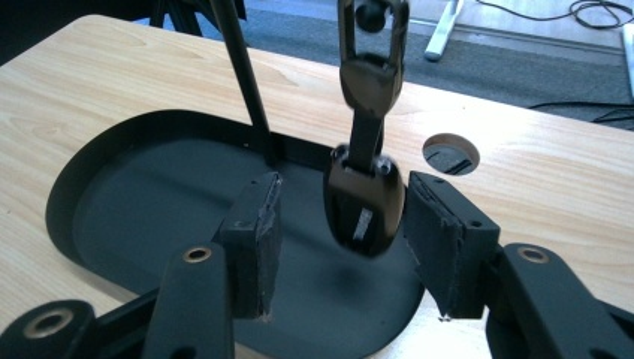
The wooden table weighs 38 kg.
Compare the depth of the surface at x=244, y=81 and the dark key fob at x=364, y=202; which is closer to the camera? the dark key fob at x=364, y=202
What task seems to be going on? Handling a key fob with a gripper
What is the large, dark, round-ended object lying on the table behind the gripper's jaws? A black tray
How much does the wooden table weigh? The wooden table weighs 38 kg.
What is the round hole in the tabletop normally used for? Passing cables through
